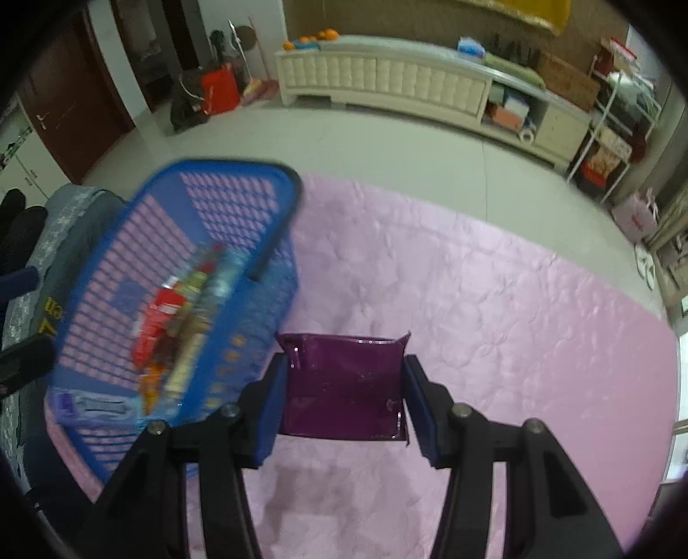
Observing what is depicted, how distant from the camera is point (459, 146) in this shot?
1.037 metres

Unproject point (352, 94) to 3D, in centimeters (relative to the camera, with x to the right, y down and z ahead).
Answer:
(4.2, -105.4, 111.6)

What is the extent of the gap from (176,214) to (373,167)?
2.960 feet

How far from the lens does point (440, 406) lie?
0.078 meters

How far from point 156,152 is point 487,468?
1.964m

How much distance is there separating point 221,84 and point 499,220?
1724 mm

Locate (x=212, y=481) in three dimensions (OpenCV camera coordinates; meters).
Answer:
(-0.031, 0.044, 0.044)

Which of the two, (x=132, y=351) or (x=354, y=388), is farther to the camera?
(x=132, y=351)

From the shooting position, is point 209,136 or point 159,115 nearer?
point 209,136

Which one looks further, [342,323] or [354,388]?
[342,323]

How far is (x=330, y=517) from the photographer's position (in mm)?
166

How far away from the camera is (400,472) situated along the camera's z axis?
18.5cm

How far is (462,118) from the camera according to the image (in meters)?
1.031

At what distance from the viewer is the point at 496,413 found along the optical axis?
20.0cm

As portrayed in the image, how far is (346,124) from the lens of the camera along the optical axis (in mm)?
1127

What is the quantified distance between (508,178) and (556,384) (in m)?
1.092

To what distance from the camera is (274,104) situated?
1292 millimetres

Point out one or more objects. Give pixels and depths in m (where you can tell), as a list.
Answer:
- pink tablecloth (495, 301): 0.250 m
- purple snack packet (344, 379): 0.103 m
- basket (258, 224)
